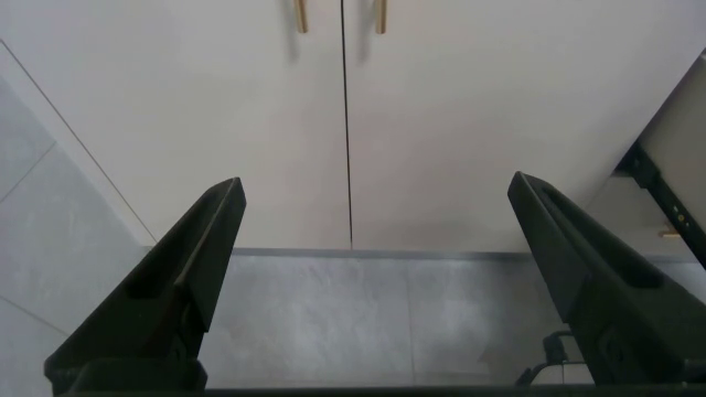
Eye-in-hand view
Q: As seen in the photo, which lies farther from the camera: the cabinet doors located at (463, 121) or pixel (510, 342)? Reply in plain English.
A: Farther: pixel (510, 342)
Q: closer to camera: pixel (438, 75) or pixel (642, 156)? Reply in plain English.
A: Pixel (438, 75) is nearer the lens.
Q: Please identify which of pixel (487, 61) and pixel (666, 120) is nearest the camera. Reply in plain English.
A: The nearer one is pixel (487, 61).
